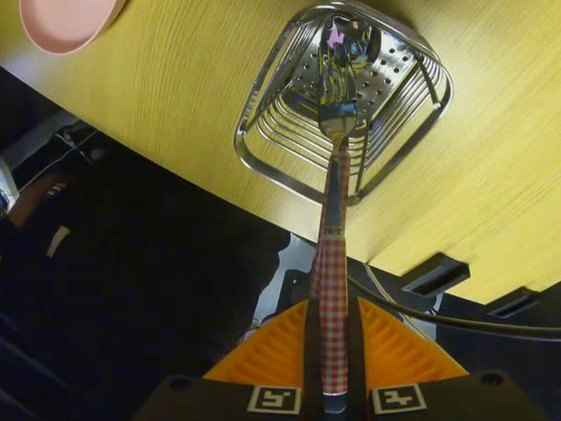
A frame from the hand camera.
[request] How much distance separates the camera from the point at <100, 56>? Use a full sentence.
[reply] The point at <100, 56> has a depth from the camera of 261 millimeters.
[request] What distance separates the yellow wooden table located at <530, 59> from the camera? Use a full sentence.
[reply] In this image, the depth of the yellow wooden table located at <530, 59> is roughly 141 millimeters.
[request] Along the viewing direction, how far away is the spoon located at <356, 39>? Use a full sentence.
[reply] The picture puts the spoon located at <356, 39> at a depth of 170 millimeters.
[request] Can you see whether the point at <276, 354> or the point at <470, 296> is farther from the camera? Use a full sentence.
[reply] Between the point at <276, 354> and the point at <470, 296>, the one lying at greater depth is the point at <470, 296>.
